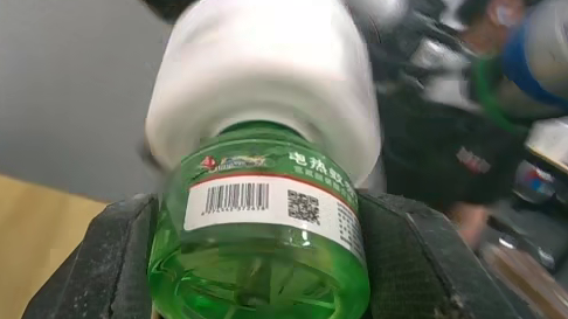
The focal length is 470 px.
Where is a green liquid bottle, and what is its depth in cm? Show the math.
Location: (256, 267)
Edge pixels: (156, 234), (359, 234)
Size in the image = 359 − 156 = 203 px
Physical size ≈ 3.6 cm
Distance from the camera = focal length × physical size ÷ size in the image = 470 × 3.6 ÷ 203 = 8.3 cm
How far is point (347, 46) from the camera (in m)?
0.128
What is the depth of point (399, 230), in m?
0.075
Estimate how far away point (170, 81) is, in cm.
10.7
